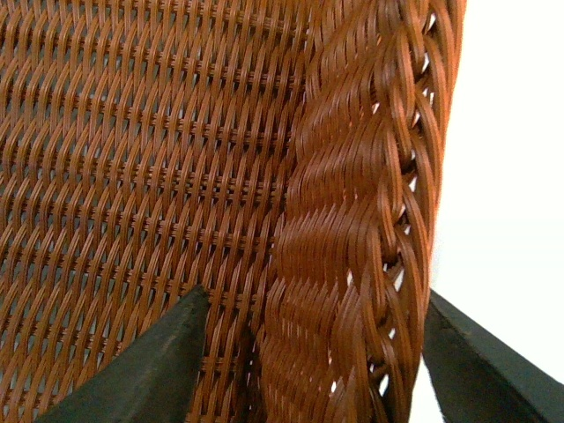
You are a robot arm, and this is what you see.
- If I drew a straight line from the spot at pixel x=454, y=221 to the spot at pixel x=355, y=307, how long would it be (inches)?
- The actual distance between the spot at pixel x=454, y=221 and the spot at pixel x=355, y=307 is close to 3.9 inches.
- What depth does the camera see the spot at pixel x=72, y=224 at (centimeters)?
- The spot at pixel x=72, y=224 has a depth from the camera of 14.8 centimeters.
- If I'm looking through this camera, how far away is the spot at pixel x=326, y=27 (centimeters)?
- Along the camera's viewing axis, the spot at pixel x=326, y=27 is 13.7 centimeters out.
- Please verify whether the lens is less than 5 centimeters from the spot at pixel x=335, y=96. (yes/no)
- No
